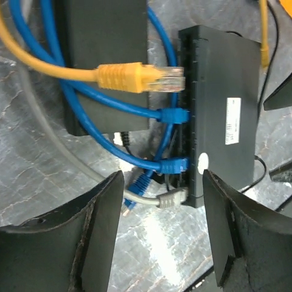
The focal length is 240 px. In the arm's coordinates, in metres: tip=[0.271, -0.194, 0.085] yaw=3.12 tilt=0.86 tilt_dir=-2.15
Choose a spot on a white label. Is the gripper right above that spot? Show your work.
White label: pixel (233, 120)
Going straight down, the gripper lands at: (135, 162)
Offset right in the picture ≈ 0.109 m
Offset up in the picture ≈ 0.028 m
Picture right, in the arm's axes = (cos(yaw), sin(yaw)) = (cos(3.12), sin(3.12)) = (-1.000, 0.022)
Picture up, in the arm's axes = (-sin(yaw), cos(yaw)) = (-0.022, -1.000)
Move = offset right × picture right + offset up × picture up = 0.109 × (-1.000, 0.022) + 0.028 × (-0.022, -1.000) = (-0.110, -0.026) m
Goal = tip + move = (0.271, -0.194) + (-0.110, -0.026) = (0.161, -0.220) m
Length of the move = √((-0.110)² + (-0.026)²) = 0.113 m
Lined up (within 0.02 m)? 0.113 ≥ 0.02, so no
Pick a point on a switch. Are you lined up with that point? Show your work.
Switch: pixel (222, 91)
Going straight down, the gripper lands at: (135, 162)
Offset right in the picture ≈ 0.092 m
Offset up in the picture ≈ 0.056 m
Picture right, in the arm's axes = (cos(yaw), sin(yaw)) = (cos(3.12), sin(3.12)) = (-1.000, 0.022)
Picture up, in the arm's axes = (-sin(yaw), cos(yaw)) = (-0.022, -1.000)
Move = offset right × picture right + offset up × picture up = 0.092 × (-1.000, 0.022) + 0.056 × (-0.022, -1.000) = (-0.093, -0.054) m
Goal = tip + move = (0.271, -0.194) + (-0.093, -0.054) = (0.178, -0.248) m
Length of the move = √((-0.093)² + (-0.054)²) = 0.108 m
Lined up (within 0.02 m)? 0.108 ≥ 0.02, so no
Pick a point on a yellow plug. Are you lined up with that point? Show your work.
Yellow plug: pixel (149, 78)
Going straight down, the gripper lands at: (135, 162)
Offset right in the picture ≈ -0.015 m, after correcting for the viewing angle (in raw pixels, the point is right of the landing spot)
Offset up in the picture ≈ 0.058 m
Picture right, in the arm's axes = (cos(yaw), sin(yaw)) = (cos(3.12), sin(3.12)) = (-1.000, 0.022)
Picture up, in the arm's axes = (-sin(yaw), cos(yaw)) = (-0.022, -1.000)
Move = offset right × picture right + offset up × picture up = -0.015 × (-1.000, 0.022) + 0.058 × (-0.022, -1.000) = (0.014, -0.058) m
Goal = tip + move = (0.271, -0.194) + (0.014, -0.058) = (0.285, -0.252) m
Length of the move = √(0.014² + (-0.058)²) = 0.060 m
Lined up (within 0.02 m)? 0.060 ≥ 0.02, so no
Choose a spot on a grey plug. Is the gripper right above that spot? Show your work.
Grey plug: pixel (171, 198)
Going straight down, the gripper lands at: (135, 162)
Offset right in the picture ≈ 0.034 m
Offset up in the picture ≈ -0.036 m
Picture right, in the arm's axes = (cos(yaw), sin(yaw)) = (cos(3.12), sin(3.12)) = (-1.000, 0.022)
Picture up, in the arm's axes = (-sin(yaw), cos(yaw)) = (-0.022, -1.000)
Move = offset right × picture right + offset up × picture up = 0.034 × (-1.000, 0.022) + (-0.036) × (-0.022, -1.000) = (-0.033, 0.037) m
Goal = tip + move = (0.271, -0.194) + (-0.033, 0.037) = (0.238, -0.157) m
Length of the move = √((-0.033)² + 0.037²) = 0.050 m
Lined up (within 0.02 m)? 0.050 ≥ 0.02, so no
